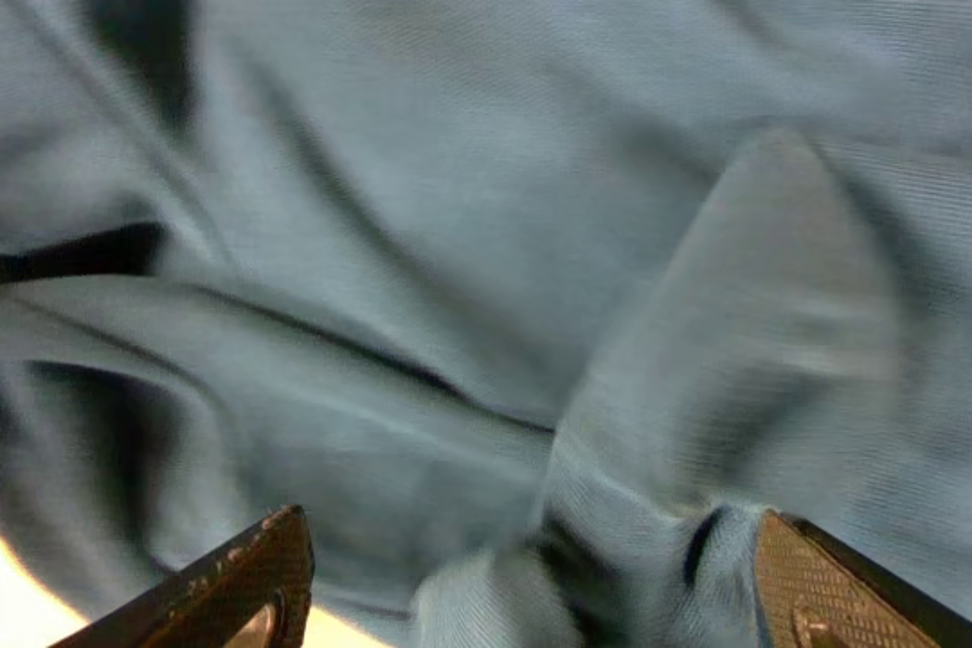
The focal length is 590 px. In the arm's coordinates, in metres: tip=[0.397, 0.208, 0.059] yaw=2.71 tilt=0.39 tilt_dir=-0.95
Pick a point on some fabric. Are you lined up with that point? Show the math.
Fabric: pixel (542, 279)
Where the gripper would land: (632, 396)
Gap right in the picture ≈ -0.026 m
Gap up in the picture ≈ 0.030 m
Picture right, in the arm's axes = (cos(yaw), sin(yaw)) = (cos(2.71), sin(2.71)) = (-0.908, 0.418)
Picture up, in the arm's axes = (-sin(yaw), cos(yaw)) = (-0.418, -0.908)
Move = gap right × picture right + gap up × picture up = -0.026 × (-0.908, 0.418) + 0.030 × (-0.418, -0.908) = (0.011, -0.038) m
Goal = tip + move = (0.397, 0.208) + (0.011, -0.038) = (0.408, 0.170) m
Length of the move = √(0.011² + (-0.038)²) = 0.040 m
Lined up (within 0.02 m)? 0.040 ≥ 0.02, so no
